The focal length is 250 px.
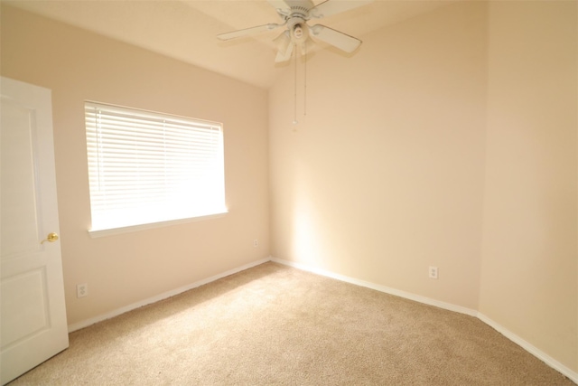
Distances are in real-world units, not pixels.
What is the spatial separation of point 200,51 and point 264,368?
309 centimetres

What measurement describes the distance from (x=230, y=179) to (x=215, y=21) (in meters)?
1.79

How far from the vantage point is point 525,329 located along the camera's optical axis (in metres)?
1.89

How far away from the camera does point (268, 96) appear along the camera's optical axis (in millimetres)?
3785

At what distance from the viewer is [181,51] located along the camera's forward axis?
8.77 ft

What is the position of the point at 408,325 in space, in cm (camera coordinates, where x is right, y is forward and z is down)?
(106, 220, 118)

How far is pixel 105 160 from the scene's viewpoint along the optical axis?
7.66 ft

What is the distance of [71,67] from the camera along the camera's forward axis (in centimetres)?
209

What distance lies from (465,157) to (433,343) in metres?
1.62

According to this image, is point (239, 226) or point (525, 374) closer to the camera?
point (525, 374)

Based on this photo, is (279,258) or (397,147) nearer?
(397,147)

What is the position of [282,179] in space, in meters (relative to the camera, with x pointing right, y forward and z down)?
(-0.10, 3.73, -0.20)

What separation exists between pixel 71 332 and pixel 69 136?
65.8 inches

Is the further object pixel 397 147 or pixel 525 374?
pixel 397 147

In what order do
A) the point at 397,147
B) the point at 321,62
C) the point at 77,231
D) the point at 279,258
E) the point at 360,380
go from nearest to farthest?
the point at 360,380
the point at 77,231
the point at 397,147
the point at 321,62
the point at 279,258

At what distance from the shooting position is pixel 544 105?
173 centimetres

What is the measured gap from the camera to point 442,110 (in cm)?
238

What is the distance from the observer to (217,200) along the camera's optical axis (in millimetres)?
3350

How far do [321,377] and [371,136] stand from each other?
2334 millimetres

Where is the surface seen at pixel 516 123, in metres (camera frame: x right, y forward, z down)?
(1.76, 1.92, -0.54)

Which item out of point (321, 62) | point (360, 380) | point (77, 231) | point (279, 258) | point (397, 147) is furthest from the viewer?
point (279, 258)

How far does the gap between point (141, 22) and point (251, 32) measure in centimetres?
139

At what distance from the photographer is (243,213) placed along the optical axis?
3.58 m
